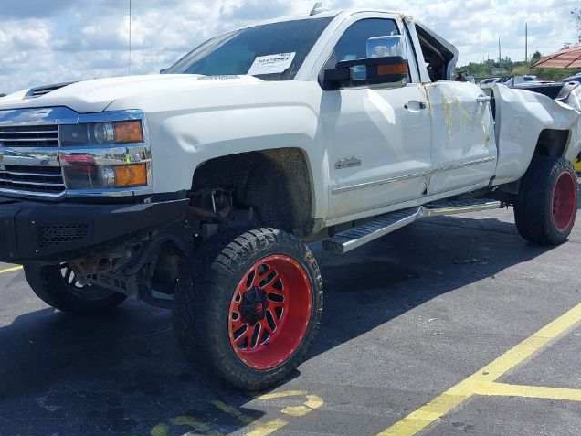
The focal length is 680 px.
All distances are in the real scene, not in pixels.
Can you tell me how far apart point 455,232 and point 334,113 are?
3.70 metres

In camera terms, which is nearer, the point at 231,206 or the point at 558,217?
the point at 231,206

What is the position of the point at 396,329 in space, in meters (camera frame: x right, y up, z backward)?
(0.71, -0.75, -4.56)

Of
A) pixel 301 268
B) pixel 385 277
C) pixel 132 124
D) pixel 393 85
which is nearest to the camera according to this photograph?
pixel 132 124

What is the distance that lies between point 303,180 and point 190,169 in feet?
3.01

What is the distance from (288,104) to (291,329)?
1.28 metres

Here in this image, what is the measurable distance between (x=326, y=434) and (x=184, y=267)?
1310mm

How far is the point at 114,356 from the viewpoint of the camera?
168 inches

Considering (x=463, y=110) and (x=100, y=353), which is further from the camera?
(x=463, y=110)

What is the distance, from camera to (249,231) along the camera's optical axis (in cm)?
364

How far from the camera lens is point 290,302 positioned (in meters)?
3.91

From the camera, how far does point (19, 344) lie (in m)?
4.57

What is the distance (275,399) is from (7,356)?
6.26ft

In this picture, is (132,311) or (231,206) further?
(132,311)

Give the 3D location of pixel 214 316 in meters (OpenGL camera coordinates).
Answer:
(-0.38, -0.49, -3.39)

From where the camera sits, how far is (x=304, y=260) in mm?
3814

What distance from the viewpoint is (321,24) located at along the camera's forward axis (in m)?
4.49

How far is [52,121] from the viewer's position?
3.24 m

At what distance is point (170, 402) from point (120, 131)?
4.82ft

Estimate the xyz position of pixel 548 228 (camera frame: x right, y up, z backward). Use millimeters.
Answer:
(2390, -100, -6302)

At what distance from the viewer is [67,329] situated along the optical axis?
4.82 meters

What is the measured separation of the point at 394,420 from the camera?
130 inches

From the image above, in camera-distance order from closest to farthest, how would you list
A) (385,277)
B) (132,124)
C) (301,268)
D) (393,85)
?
(132,124), (301,268), (393,85), (385,277)
